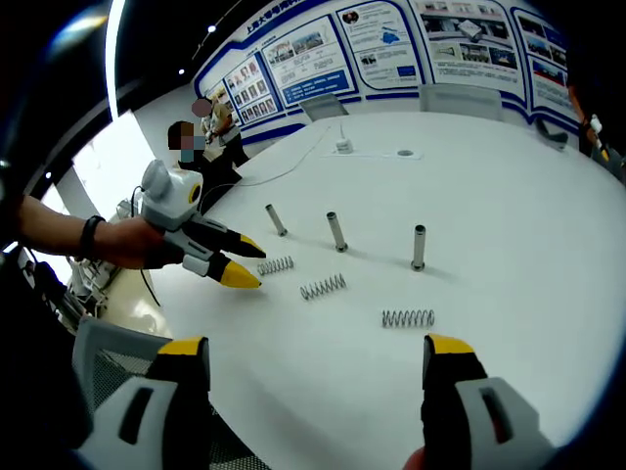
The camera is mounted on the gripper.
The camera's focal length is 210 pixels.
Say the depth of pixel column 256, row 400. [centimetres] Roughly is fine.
about 16 centimetres
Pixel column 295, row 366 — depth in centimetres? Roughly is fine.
about 18 centimetres
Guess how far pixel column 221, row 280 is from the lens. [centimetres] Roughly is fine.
about 22 centimetres
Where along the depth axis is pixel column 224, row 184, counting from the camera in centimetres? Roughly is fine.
about 62 centimetres
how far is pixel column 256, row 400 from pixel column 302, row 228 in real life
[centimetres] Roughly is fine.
about 26 centimetres
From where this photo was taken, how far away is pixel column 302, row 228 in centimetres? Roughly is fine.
about 34 centimetres
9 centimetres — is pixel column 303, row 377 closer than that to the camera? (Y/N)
N
